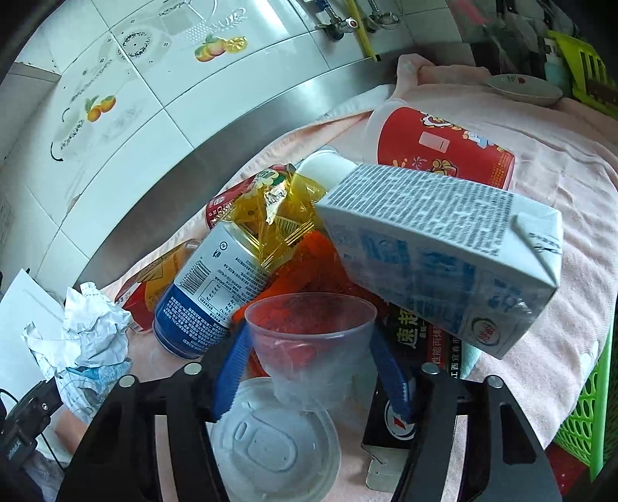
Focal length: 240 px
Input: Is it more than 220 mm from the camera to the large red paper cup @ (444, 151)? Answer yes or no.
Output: no
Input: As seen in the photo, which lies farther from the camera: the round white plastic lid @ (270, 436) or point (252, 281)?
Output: The farther one is point (252, 281).
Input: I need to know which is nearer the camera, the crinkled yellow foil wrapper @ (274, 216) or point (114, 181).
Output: The crinkled yellow foil wrapper @ (274, 216) is closer.
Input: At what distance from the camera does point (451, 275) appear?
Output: Looks like 7.5 cm.
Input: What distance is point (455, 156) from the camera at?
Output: Somewhere near 13.0 cm.
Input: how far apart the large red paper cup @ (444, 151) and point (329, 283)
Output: Just about 12.5 cm.
